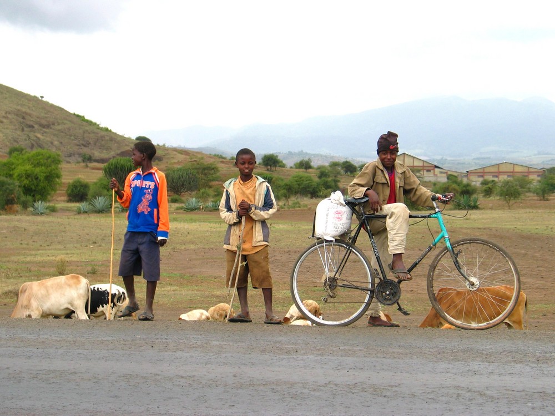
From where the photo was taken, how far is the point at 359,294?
6.54 m

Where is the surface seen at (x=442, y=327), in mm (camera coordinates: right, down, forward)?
(1924, 1398, 7613)

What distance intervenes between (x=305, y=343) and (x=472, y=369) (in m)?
1.49

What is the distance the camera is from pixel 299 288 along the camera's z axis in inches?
315

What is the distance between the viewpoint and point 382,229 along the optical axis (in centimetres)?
677

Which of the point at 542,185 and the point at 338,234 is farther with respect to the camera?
the point at 542,185

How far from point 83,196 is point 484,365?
173 feet

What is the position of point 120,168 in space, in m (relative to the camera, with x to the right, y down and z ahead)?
(-12.72, -3.22, 52.84)

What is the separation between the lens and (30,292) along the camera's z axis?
340 inches

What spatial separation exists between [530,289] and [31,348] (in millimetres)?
12094

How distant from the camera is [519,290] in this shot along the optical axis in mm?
6184

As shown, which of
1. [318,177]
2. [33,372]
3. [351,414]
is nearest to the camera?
[351,414]

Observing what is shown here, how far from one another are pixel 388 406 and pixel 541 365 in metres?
1.56

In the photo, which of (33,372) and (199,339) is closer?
(33,372)

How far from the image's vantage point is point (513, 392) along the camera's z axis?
4.35 metres

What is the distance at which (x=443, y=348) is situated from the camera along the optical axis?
547 centimetres

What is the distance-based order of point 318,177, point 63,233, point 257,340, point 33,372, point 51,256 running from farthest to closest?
1. point 318,177
2. point 63,233
3. point 51,256
4. point 257,340
5. point 33,372

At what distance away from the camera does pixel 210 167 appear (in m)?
66.5

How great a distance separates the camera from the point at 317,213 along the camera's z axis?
668 cm

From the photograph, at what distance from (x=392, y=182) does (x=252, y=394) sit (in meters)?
3.11

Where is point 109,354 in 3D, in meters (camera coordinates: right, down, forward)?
(-1.38, 1.21, 5.35)

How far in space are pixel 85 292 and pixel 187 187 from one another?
168 ft

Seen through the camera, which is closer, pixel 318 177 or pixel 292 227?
pixel 292 227
